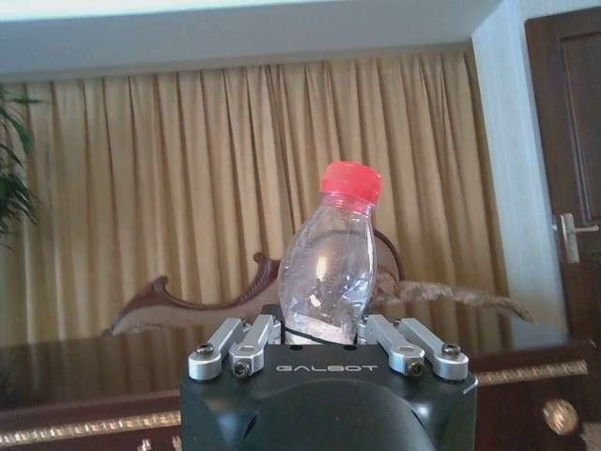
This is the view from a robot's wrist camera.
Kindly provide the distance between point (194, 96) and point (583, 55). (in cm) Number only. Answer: 228.3
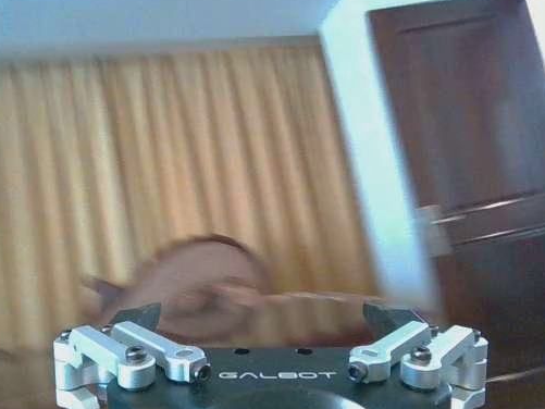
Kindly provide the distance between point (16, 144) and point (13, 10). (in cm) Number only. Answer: 75.6
